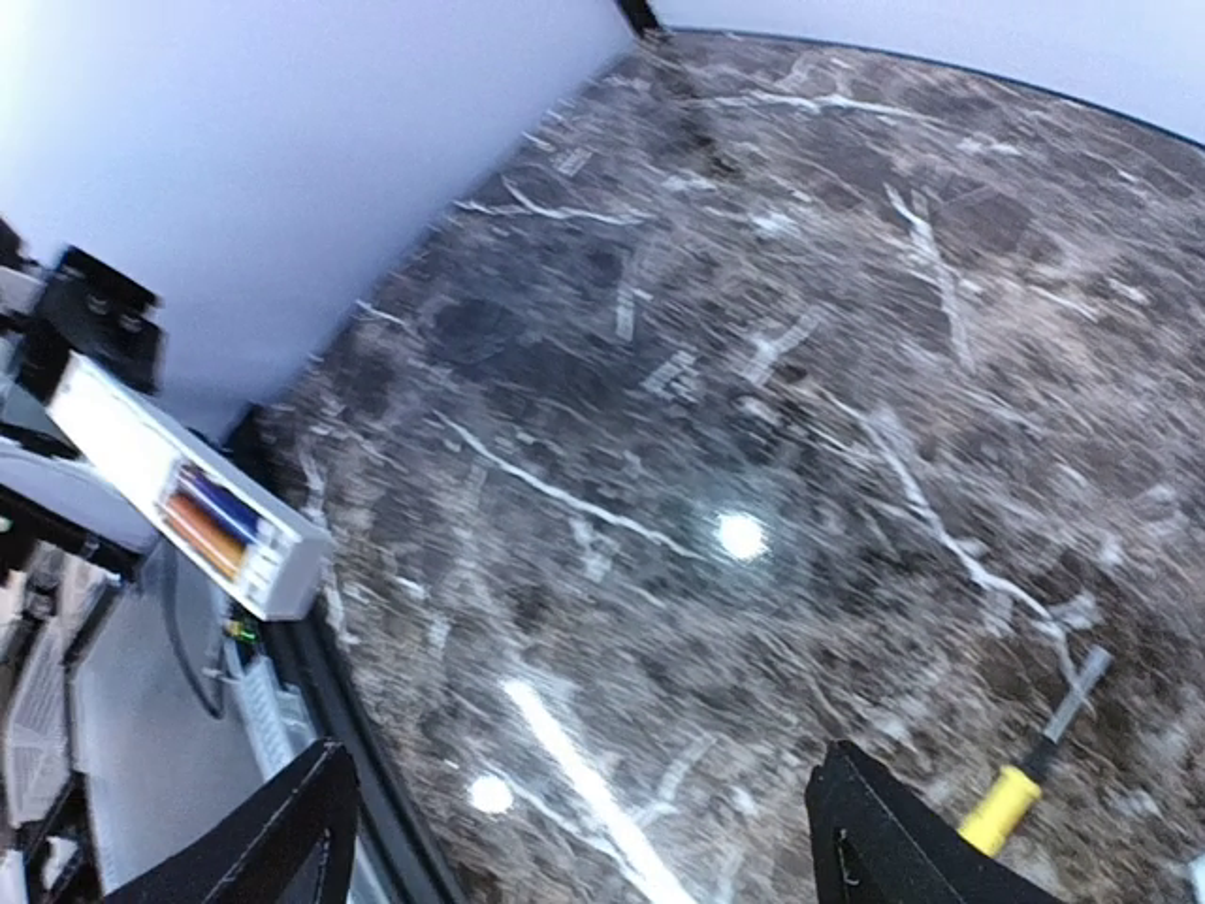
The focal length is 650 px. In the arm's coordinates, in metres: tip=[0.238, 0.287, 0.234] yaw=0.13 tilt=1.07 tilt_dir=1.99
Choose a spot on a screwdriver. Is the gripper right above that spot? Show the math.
Screwdriver: pixel (1013, 791)
Spot straight below the gripper: (808, 786)
Offset right in the picture ≈ 0.094 m
Offset up in the picture ≈ -0.019 m
Picture right, in the arm's axes = (cos(yaw), sin(yaw)) = (cos(0.13), sin(0.13)) = (0.992, 0.130)
Picture up, in the arm's axes = (-sin(yaw), cos(yaw)) = (-0.130, 0.992)
Move = offset right × picture right + offset up × picture up = 0.094 × (0.992, 0.130) + (-0.019) × (-0.130, 0.992) = (0.096, -0.007) m
New position = tip + move = (0.238, 0.287) + (0.096, -0.007) = (0.334, 0.280) m
Distance to move = √(0.096² + (-0.007)²) = 0.096 m
Lined up (within 0.02 m)? 0.096 ≥ 0.02, so no
